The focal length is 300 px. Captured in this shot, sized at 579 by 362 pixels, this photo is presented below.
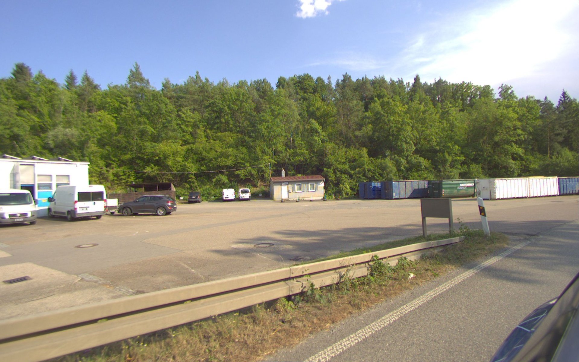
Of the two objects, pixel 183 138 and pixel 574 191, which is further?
pixel 183 138

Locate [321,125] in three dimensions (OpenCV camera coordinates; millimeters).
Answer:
(8276, -11447, 68397)

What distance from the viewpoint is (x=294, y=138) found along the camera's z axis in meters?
67.1

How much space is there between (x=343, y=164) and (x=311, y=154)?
6593 millimetres

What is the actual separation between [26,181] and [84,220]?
6578mm

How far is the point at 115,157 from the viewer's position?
171 ft

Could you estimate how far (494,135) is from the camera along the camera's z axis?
60939 millimetres

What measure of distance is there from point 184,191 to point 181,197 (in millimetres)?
1376

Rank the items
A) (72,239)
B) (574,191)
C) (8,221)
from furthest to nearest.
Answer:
(574,191)
(8,221)
(72,239)

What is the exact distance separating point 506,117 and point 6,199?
246 ft

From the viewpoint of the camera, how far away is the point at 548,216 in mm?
12899

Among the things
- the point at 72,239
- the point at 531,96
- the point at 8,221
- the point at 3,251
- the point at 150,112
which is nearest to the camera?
the point at 3,251

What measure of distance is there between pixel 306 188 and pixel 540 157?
160ft

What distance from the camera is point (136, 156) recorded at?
5406cm

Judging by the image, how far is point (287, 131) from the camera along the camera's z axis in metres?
65.0

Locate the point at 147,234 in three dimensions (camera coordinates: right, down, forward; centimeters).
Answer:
(-638, 253, 1377)

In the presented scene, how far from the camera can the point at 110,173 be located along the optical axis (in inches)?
1929

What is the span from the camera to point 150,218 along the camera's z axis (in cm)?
2146

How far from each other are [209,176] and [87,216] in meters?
36.0

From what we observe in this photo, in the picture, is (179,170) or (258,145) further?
(258,145)

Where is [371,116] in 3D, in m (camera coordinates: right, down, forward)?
(18.74, -12.77, 65.43)

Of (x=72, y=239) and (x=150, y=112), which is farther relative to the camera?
(x=150, y=112)

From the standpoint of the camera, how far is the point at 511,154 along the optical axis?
59221 millimetres
